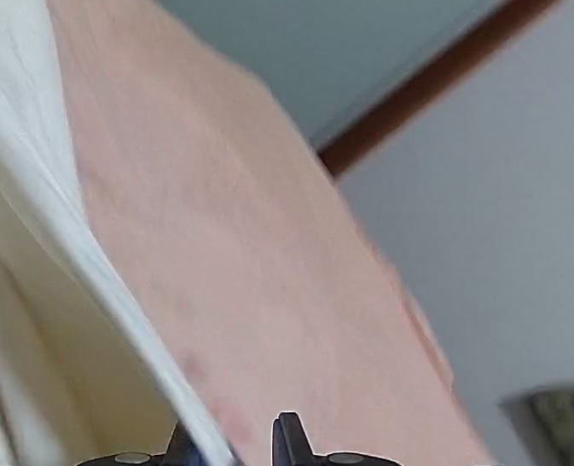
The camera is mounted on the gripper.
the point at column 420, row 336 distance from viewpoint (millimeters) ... 593
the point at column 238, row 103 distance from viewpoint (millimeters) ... 587
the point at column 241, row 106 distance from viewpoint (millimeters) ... 588
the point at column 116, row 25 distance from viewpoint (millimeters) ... 453
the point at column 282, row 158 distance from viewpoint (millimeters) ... 578
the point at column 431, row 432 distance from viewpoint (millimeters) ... 447
